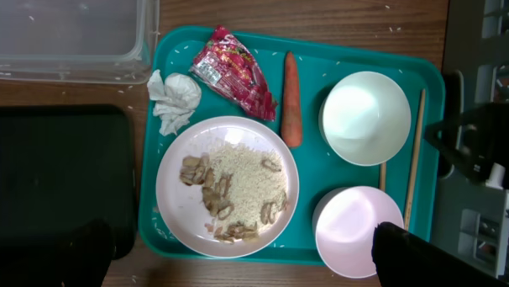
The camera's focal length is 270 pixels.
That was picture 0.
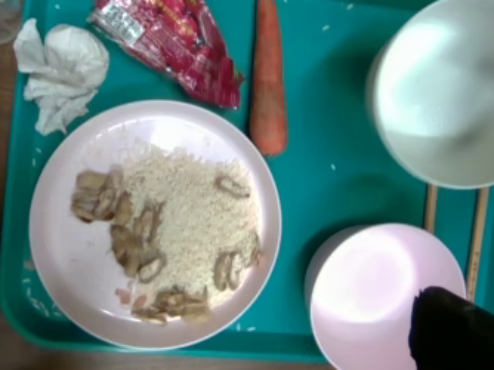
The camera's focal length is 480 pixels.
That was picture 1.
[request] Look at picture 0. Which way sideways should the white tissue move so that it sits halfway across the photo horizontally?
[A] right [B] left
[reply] A
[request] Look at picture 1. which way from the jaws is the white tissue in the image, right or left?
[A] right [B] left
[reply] B
